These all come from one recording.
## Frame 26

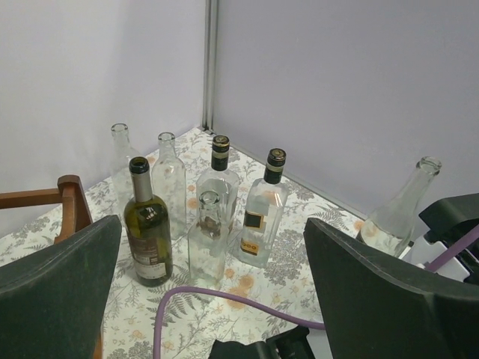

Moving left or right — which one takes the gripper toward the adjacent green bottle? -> left
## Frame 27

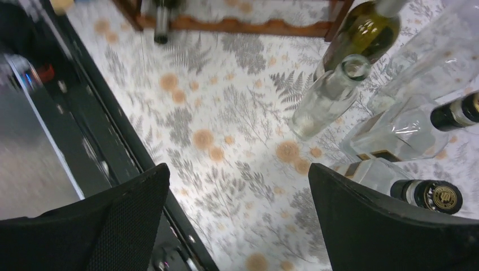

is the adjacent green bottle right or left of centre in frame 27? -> right
